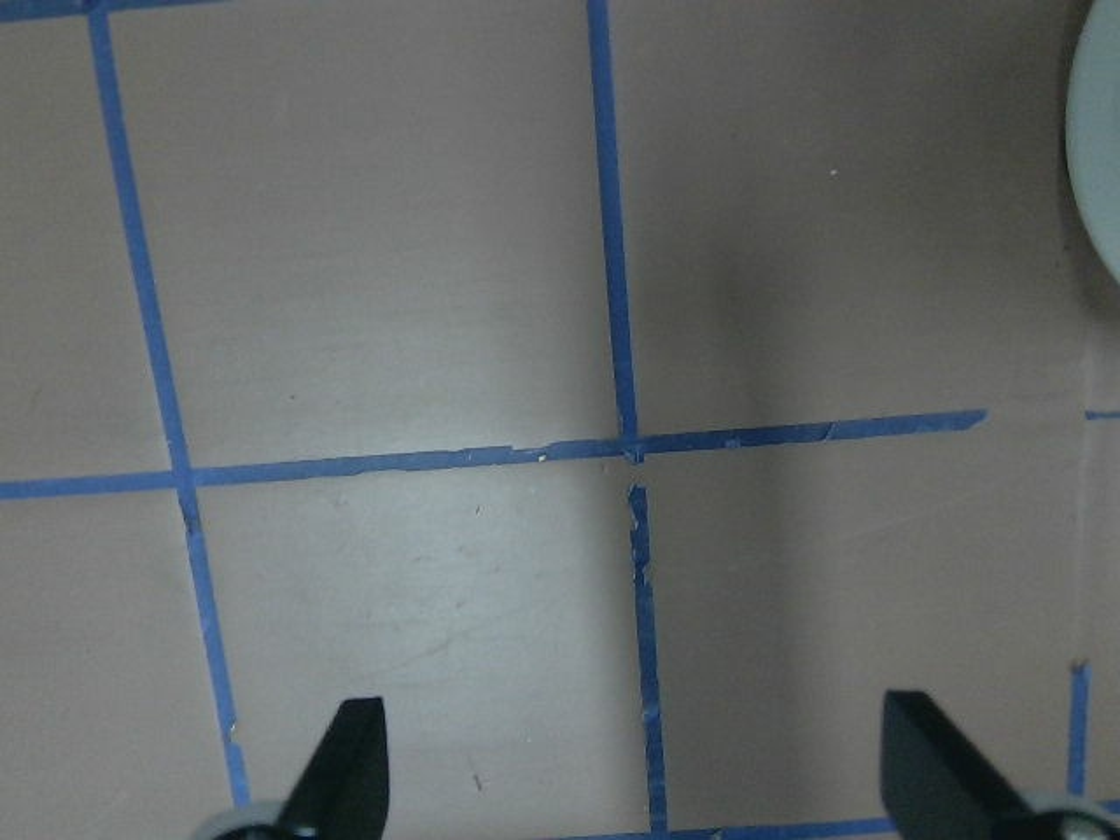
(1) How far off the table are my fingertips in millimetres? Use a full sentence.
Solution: To bring its tips level with the table, the hand must descend 277 mm.
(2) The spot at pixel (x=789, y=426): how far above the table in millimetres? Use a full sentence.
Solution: Measured up from the table, the spot at pixel (x=789, y=426) is at 0 mm.
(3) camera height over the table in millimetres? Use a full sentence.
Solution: The lens's height over the table is 423 mm.
